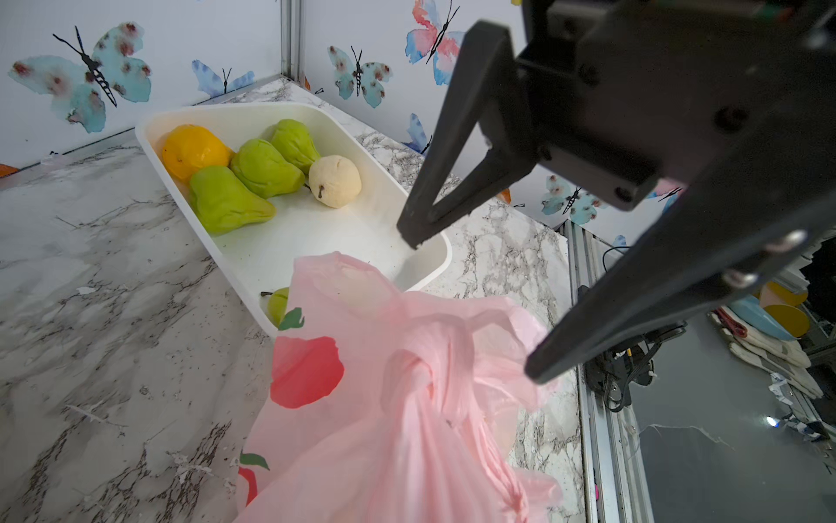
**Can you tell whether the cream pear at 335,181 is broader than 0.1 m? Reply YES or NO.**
NO

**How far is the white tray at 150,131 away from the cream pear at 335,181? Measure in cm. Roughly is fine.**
approximately 20 cm

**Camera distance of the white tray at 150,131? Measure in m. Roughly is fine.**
approximately 0.33 m

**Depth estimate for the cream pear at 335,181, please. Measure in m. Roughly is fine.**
approximately 0.40 m

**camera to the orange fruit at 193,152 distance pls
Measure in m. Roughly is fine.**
approximately 0.34 m

